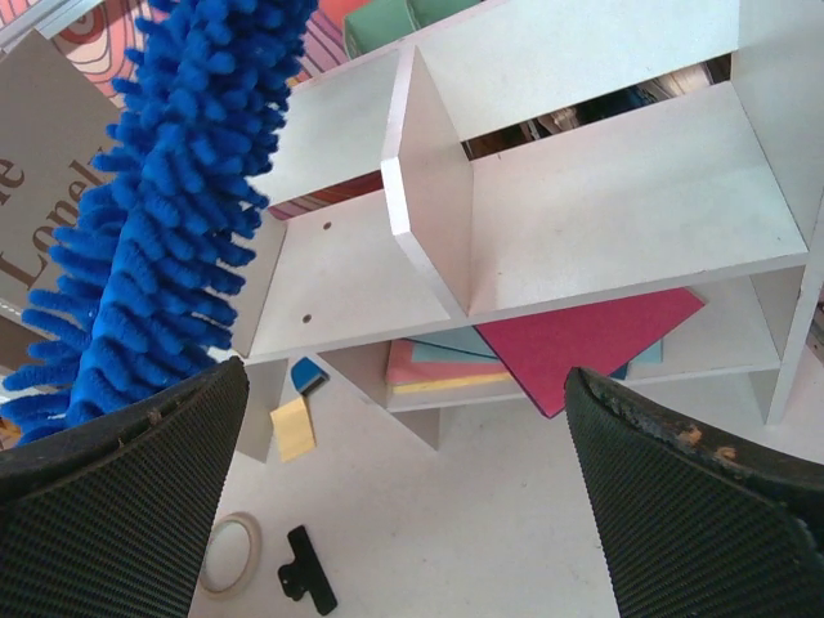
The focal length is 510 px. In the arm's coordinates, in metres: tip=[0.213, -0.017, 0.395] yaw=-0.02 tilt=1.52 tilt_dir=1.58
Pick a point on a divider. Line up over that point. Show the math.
Divider: pixel (425, 166)
Spot straight below the gripper: (607, 581)
Error right in the image ≈ -0.017 m
Error up in the image ≈ 0.170 m
Image right, in the arm's axes = (cos(yaw), sin(yaw)) = (cos(-0.02), sin(-0.02)) = (1.000, -0.020)
Image up, in the arm's axes = (-sin(yaw), cos(yaw)) = (0.020, 1.000)
Move = error right × image right + error up × image up = -0.017 × (1.000, -0.020) + 0.170 × (0.020, 1.000) = (-0.014, 0.170) m
Goal = tip + move = (0.213, -0.017) + (-0.014, 0.170) = (0.199, 0.153) m
Distance to move = √((-0.014)² + 0.170²) = 0.171 m
Lined up to begin with (within 0.02 m)? 0.171 ≥ 0.02, so no
